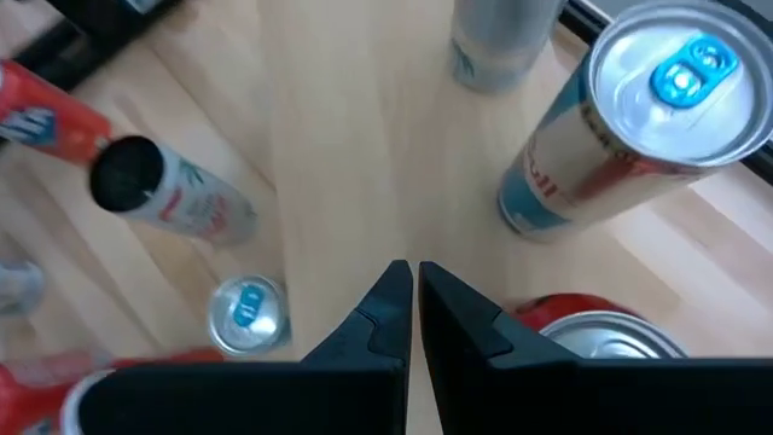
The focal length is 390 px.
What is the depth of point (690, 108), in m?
0.108
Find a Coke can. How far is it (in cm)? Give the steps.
Pixel: (22, 282)
Opposite edges: (22, 262), (22, 314)
Size in pixels = 314 - 262 = 52 px
True size ≈ 5.2 cm
Depth = focal length * true size / size in pixels = 390 * 5.2 / 52 = 39.0 cm
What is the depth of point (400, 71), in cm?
26.7
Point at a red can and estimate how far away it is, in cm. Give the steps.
Pixel: (50, 121)
Opposite edges: (28, 144), (60, 91)
Size in pixels = sqrt((60 - 28)^2 + (144 - 91)^2) = 62 px
True size ≈ 5.8 cm
Depth = focal length * true size / size in pixels = 390 * 5.8 / 62 = 36.5 cm
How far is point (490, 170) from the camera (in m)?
0.246
